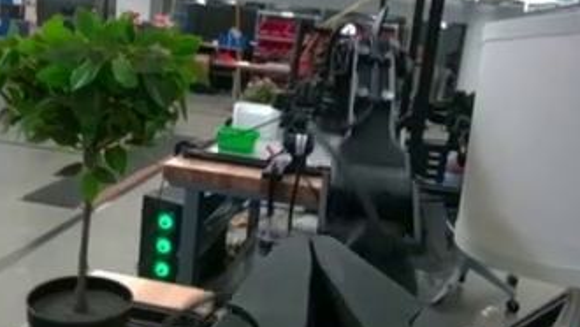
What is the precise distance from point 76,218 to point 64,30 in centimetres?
349.8

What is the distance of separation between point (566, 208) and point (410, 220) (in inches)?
4.79

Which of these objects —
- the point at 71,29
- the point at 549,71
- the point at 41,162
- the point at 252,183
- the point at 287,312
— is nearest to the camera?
the point at 287,312

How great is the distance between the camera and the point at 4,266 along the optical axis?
9.764 feet

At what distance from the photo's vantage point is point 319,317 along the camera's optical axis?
91 millimetres

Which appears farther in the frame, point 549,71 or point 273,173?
point 273,173

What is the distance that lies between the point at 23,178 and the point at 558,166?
187.27 inches

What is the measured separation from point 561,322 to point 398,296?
1.820 ft

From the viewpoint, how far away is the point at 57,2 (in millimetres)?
5544

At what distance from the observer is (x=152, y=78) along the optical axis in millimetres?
560

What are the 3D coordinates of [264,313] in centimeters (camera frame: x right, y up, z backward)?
(-0.3, -1.9, -7.1)

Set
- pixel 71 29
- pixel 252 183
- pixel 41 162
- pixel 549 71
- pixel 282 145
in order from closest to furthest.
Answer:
pixel 549 71 → pixel 71 29 → pixel 252 183 → pixel 282 145 → pixel 41 162

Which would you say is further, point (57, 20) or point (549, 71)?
point (57, 20)

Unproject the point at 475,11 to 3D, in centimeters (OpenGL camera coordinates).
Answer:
(176.3, 145.4, -552.4)

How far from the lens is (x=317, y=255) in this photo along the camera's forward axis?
94mm

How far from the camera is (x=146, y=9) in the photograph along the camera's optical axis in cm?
570.0

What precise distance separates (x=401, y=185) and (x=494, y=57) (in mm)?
151

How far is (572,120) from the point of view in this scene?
435 mm

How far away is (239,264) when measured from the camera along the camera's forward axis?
2865 mm

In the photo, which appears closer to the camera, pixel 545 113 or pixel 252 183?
pixel 545 113

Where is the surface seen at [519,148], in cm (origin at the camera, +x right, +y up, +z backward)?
(18.3, 1.2, -46.5)

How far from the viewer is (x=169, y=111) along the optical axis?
0.586m

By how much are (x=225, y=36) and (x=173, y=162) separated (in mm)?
3838
